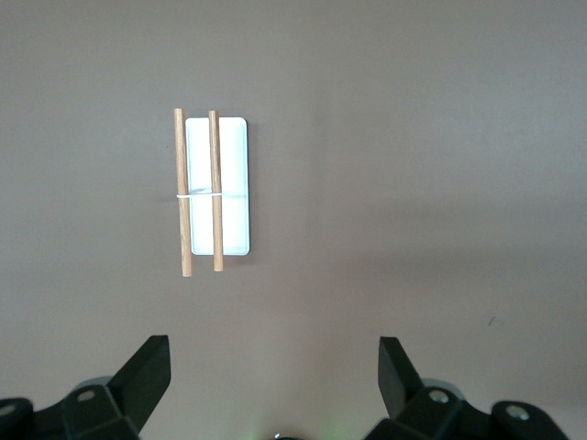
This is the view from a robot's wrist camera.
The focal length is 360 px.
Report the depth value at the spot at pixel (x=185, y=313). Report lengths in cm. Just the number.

67.2

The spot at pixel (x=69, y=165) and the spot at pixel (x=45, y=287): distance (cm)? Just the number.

24.1

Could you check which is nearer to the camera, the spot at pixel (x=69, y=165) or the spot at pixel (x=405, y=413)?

spot at pixel (x=405, y=413)

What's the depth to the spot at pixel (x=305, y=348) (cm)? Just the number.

67.4

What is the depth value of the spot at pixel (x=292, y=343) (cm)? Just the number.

67.3

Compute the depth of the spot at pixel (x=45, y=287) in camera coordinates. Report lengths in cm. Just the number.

67.5

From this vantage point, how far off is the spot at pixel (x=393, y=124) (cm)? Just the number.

60.3

